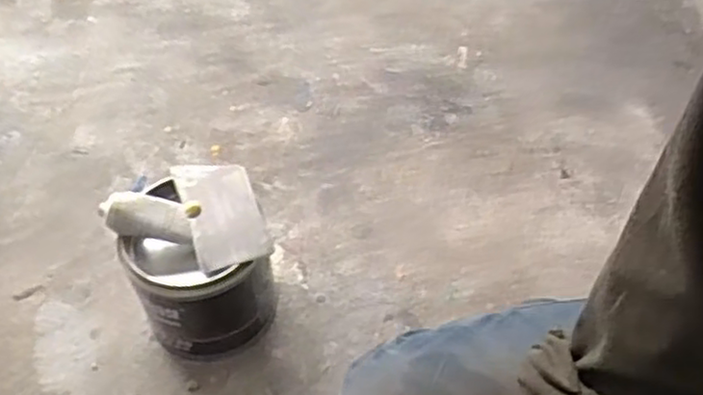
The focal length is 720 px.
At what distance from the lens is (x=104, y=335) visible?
2.797 feet

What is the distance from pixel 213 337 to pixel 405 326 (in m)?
0.227

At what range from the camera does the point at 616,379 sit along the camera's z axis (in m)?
0.394

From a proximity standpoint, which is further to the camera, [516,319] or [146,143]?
[146,143]

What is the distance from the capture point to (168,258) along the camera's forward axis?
0.762 metres

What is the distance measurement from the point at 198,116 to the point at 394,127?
285 mm

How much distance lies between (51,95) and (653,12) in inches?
37.61

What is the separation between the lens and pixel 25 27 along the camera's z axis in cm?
116.1

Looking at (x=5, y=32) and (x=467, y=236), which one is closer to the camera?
(x=467, y=236)

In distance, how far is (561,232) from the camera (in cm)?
93.9

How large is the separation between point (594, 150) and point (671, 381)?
2.232ft

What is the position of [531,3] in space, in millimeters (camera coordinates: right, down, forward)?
(300, -324, 1205)

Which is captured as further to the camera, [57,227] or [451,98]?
[451,98]

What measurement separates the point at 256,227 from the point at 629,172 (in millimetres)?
540

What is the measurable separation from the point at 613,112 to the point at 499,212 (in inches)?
10.17

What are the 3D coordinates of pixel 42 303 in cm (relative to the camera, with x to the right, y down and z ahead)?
(-37.3, 12.9, 87.2)

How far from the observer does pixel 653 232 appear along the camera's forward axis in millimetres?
372

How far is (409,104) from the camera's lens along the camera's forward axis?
3.539 feet

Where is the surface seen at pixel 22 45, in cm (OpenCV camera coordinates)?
(-51.3, -23.7, 112.6)

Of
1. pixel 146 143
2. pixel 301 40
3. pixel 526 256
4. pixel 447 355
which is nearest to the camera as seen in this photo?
pixel 447 355

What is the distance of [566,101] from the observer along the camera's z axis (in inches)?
42.49

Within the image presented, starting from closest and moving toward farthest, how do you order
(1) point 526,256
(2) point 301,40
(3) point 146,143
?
(1) point 526,256 < (3) point 146,143 < (2) point 301,40

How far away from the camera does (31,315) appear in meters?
0.864
